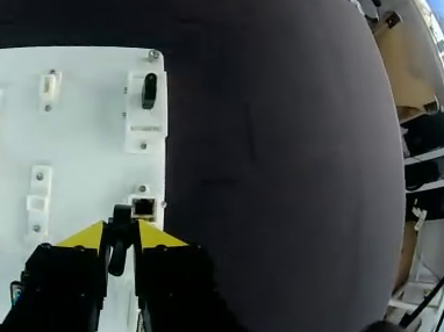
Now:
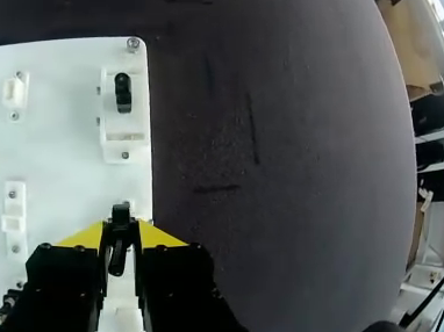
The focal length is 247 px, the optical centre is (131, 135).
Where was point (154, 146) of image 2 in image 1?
[167, 142]
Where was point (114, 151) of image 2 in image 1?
[135, 143]
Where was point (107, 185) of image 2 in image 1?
[126, 171]
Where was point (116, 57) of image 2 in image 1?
[139, 64]
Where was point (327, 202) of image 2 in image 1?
[318, 202]
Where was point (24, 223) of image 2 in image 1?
[48, 204]
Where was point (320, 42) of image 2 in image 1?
[313, 61]
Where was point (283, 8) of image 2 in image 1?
[281, 31]
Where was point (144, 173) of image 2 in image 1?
[159, 163]
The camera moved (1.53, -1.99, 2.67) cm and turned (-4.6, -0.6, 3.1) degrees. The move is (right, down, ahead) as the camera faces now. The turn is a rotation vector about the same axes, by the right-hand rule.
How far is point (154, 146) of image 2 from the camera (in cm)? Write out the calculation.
Same point in image 1: (167, 142)
Lens distortion: small
Corrected for the turn = (167, 142) rotated by (4.6, 0.6, -3.1) degrees = (169, 120)
Shift in y = 120 - 146 = -26 px
Pixels from centre = 120 - 135 = -15 px
Depth = (focal length × move down - pixels from centre × move ahead) / shift = (247 × (-1.99) - (-15) × 2.67) / (-26) = (-491.53 - (-40.05)) / (-26) = -451.48 / (-26) = 17.4 cm
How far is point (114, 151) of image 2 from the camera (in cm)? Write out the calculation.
Same point in image 1: (135, 143)
Lens distortion: small
Corrected for the turn = (135, 143) rotated by (4.6, 0.6, -3.1) degrees = (137, 123)
Shift in y = 123 - 151 = -28 px
Pixels from centre = 123 - 135 = -12 px
Depth = (focal length × move down - pixels from centre × move ahead) / shift = (247 × (-1.99) - (-12) × 2.67) / (-28) = (-491.53 - (-32.04)) / (-28) = -459.49 / (-28) = 16.4 cm
